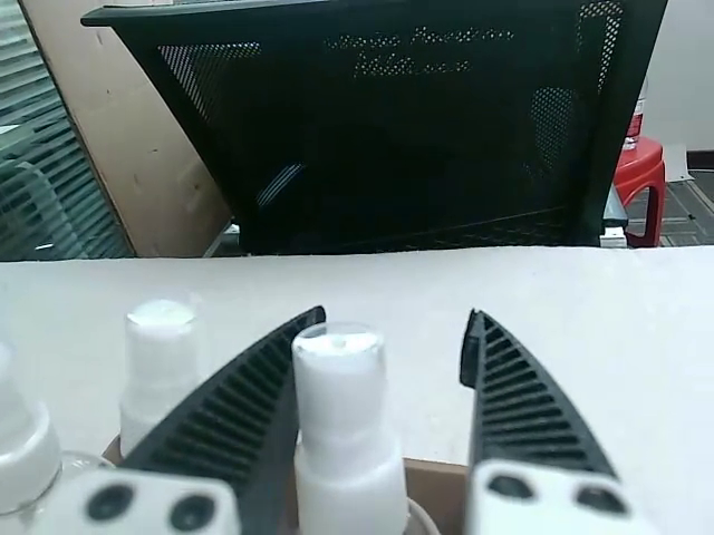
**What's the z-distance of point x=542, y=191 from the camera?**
approx. 19.4in

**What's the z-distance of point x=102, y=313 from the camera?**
approx. 16.1in

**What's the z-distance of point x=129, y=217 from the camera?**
approx. 41.9in

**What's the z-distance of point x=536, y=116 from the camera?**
approx. 16.8in

